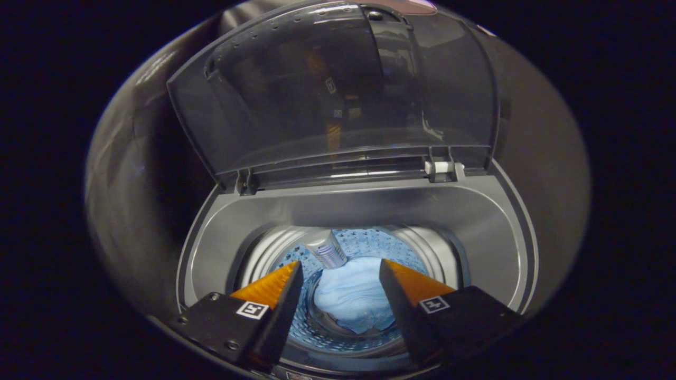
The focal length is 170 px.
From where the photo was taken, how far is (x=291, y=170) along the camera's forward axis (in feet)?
0.635

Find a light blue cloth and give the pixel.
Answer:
(354,295)

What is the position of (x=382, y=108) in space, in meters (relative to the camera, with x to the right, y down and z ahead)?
(0.038, -0.096, 0.142)

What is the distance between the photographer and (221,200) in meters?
0.192

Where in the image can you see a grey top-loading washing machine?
[475, 210]

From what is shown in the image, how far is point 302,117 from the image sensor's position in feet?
0.507

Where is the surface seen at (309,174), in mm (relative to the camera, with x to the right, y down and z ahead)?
(-37, -29, 189)

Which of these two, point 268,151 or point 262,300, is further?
point 268,151

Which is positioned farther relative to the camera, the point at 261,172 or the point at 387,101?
the point at 261,172

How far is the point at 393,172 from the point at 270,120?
5.76 inches

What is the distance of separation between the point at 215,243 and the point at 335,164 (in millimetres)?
187

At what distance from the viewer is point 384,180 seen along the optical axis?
16.2 cm

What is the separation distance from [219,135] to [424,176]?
254 millimetres

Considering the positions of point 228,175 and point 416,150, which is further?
point 228,175

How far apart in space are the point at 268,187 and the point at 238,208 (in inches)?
2.04

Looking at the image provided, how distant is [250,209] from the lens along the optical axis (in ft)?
0.626

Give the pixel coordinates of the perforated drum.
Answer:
(369,246)

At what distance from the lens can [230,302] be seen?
0.063 m

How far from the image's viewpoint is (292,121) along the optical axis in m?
0.158

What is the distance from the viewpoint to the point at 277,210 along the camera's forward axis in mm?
188
